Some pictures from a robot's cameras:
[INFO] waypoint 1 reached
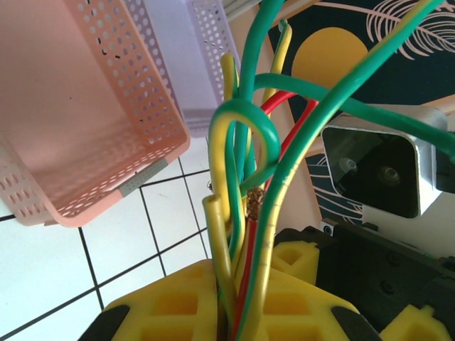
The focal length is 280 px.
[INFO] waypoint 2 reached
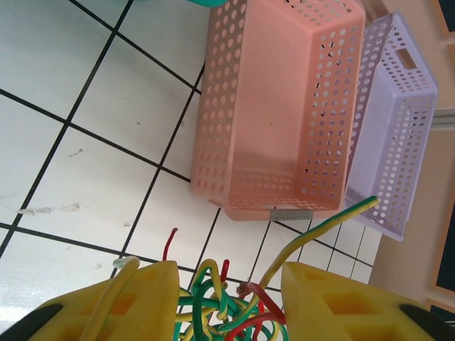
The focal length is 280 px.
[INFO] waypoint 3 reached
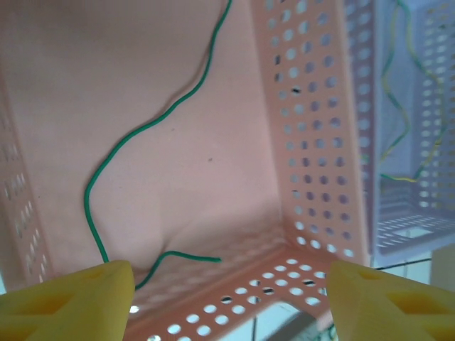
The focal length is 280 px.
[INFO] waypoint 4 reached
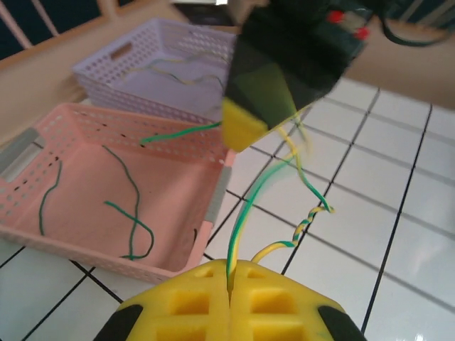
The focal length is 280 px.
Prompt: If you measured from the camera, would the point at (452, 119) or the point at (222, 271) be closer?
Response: the point at (222, 271)

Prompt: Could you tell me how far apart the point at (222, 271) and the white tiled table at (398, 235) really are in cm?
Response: 37.6 cm

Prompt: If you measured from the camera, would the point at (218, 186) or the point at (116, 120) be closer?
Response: the point at (218, 186)

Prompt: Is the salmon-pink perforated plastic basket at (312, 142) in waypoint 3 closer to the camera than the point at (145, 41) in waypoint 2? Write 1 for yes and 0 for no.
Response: 1

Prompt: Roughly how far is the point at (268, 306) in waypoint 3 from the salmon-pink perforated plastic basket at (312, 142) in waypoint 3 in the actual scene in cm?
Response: 13.0 cm

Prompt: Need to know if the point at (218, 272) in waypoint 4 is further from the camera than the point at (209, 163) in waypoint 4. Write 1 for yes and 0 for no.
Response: 0

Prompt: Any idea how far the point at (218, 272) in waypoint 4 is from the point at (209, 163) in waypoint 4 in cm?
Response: 36.0 cm

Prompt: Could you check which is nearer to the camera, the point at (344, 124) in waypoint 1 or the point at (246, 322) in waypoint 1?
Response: the point at (246, 322) in waypoint 1

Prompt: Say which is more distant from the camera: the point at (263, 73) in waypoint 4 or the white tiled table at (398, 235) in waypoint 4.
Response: the white tiled table at (398, 235) in waypoint 4

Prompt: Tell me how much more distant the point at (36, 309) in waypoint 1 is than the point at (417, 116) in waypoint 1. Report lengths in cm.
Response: 16.0 cm

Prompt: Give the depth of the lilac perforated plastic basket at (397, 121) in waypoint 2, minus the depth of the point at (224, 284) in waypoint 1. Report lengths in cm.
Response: 55.8 cm

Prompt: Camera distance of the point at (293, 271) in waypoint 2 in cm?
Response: 8.1 cm

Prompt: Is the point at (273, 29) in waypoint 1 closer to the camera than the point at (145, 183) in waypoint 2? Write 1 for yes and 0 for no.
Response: 0

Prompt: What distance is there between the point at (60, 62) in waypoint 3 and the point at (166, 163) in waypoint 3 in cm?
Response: 9.1 cm

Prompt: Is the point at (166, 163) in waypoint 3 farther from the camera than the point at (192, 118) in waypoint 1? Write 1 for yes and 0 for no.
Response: 0

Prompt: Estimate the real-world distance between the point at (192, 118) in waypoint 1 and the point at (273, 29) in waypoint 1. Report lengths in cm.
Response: 37.5 cm

